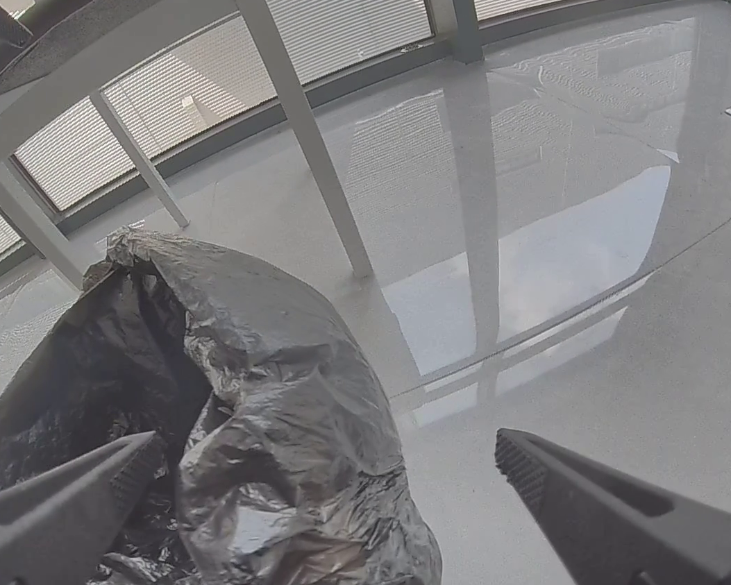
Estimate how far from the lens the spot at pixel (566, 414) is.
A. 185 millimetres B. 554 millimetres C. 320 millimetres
C.
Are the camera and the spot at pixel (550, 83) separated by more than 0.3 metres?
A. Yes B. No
A.
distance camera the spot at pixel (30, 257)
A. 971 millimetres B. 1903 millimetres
A.
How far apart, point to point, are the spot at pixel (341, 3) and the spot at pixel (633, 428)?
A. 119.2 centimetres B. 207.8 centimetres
A.
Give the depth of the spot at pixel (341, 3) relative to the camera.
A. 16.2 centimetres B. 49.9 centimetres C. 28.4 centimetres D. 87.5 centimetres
D.
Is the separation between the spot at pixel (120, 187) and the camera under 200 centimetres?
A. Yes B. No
A.
